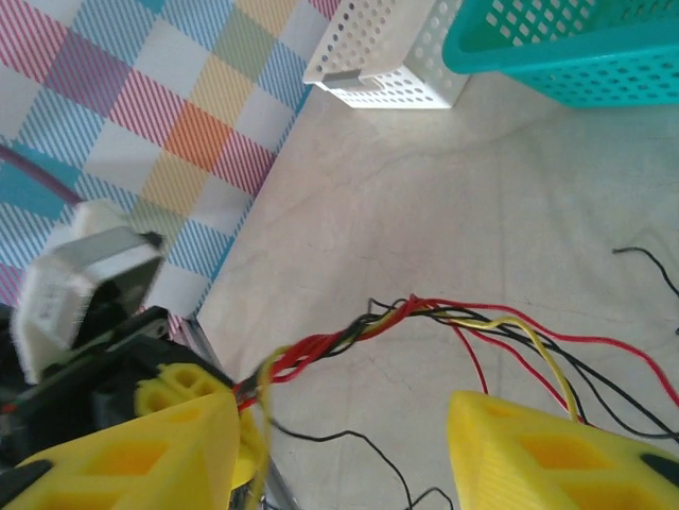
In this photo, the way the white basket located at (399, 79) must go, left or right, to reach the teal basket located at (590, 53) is right.
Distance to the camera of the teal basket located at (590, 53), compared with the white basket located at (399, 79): closer.
